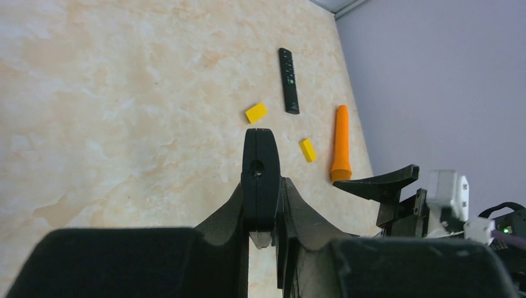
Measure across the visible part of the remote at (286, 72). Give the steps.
Physical size: about 15.7 cm
Opposite edges: (284, 48), (292, 114)
Apparent size = sqrt((292 - 284)^2 + (114 - 48)^2) = 66 px
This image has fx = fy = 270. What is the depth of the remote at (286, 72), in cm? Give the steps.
Distance from the camera = focal length * physical size / apparent size = 270 * 15.7 / 66 = 64.2 cm
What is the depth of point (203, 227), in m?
0.086
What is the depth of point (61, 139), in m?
0.292
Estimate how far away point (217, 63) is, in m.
0.476
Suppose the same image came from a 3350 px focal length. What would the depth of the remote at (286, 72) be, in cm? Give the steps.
Distance from the camera = focal length * physical size / apparent size = 3350 * 15.7 / 66 = 796.9 cm
